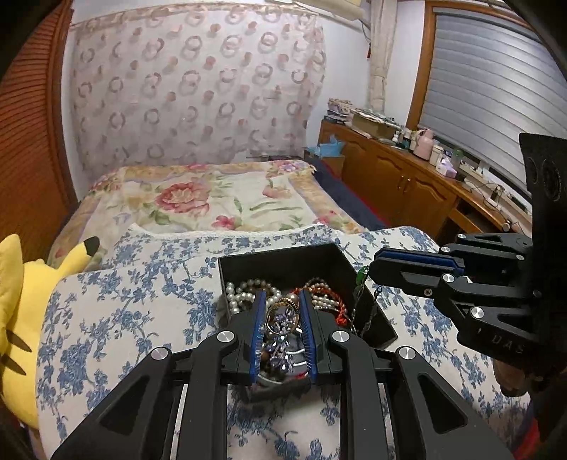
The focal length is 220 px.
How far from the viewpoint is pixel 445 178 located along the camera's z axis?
3.440 feet

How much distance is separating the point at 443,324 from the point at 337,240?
0.700ft

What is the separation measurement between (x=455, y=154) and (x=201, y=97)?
2035 millimetres

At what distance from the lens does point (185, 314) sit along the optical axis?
20.5 centimetres

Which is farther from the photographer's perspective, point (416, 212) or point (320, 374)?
point (416, 212)

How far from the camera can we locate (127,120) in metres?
1.246

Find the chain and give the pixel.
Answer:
(362, 276)

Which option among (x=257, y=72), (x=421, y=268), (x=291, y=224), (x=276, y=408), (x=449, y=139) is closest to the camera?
(x=421, y=268)

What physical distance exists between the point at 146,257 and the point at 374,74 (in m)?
2.274

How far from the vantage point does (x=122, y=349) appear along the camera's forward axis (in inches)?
6.07

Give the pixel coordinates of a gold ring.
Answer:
[280, 317]

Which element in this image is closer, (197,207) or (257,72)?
(197,207)

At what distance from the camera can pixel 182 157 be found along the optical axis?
1690 millimetres

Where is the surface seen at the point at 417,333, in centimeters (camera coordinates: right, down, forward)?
(16.7, 11.5, 21.7)

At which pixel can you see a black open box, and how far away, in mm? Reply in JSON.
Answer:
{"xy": [284, 258], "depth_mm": 226}

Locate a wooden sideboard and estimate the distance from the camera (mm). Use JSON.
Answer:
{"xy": [408, 177], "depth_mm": 1260}

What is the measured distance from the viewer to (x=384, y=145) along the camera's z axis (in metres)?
1.404

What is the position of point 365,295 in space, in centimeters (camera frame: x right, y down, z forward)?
(7.9, 5.2, 19.5)

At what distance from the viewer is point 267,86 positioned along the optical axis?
1561mm

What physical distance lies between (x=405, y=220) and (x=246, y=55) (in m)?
1.824

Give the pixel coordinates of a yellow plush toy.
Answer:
(21, 311)

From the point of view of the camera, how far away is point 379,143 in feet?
4.676

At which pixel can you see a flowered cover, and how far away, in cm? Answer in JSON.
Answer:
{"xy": [202, 202], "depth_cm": 89.1}
